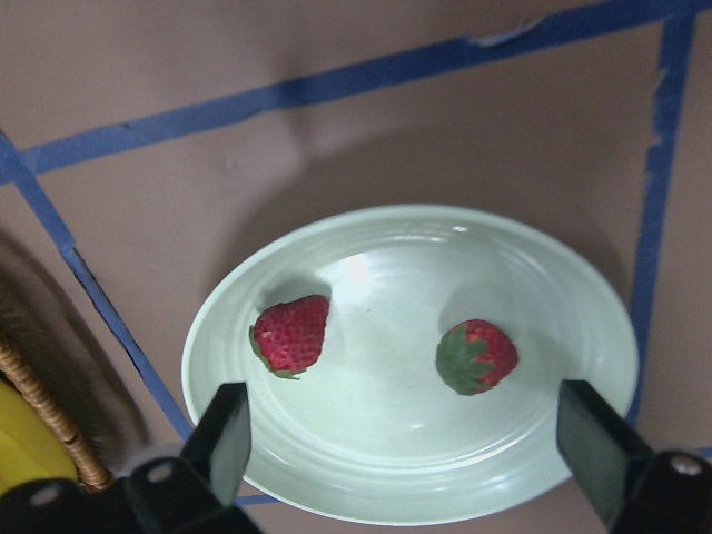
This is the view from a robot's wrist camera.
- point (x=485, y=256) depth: 20.3 centimeters
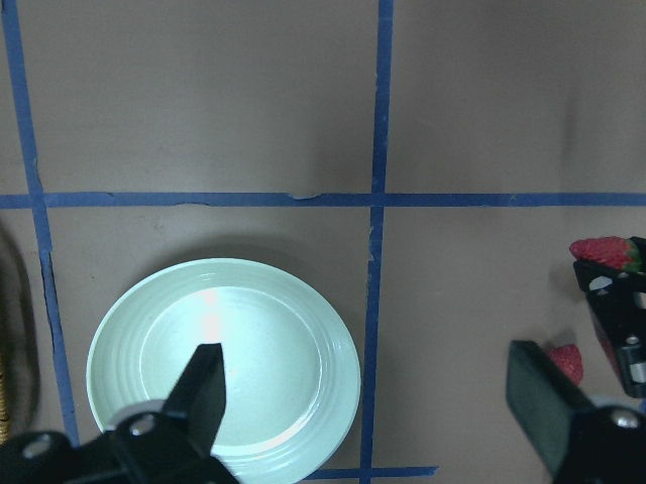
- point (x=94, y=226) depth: 33.4 centimeters
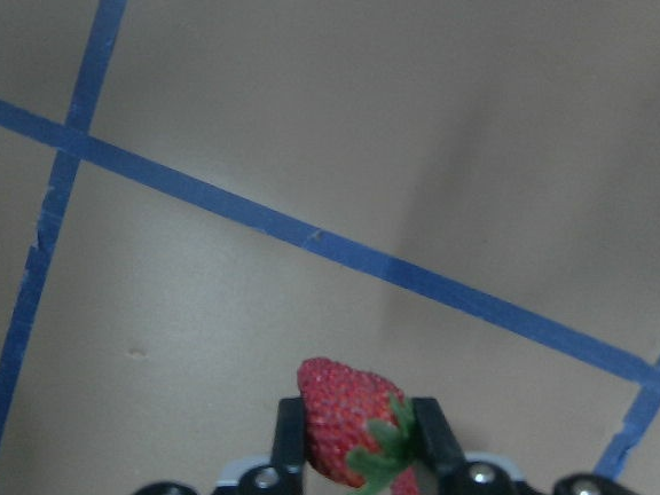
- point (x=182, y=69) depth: 19.1 centimeters
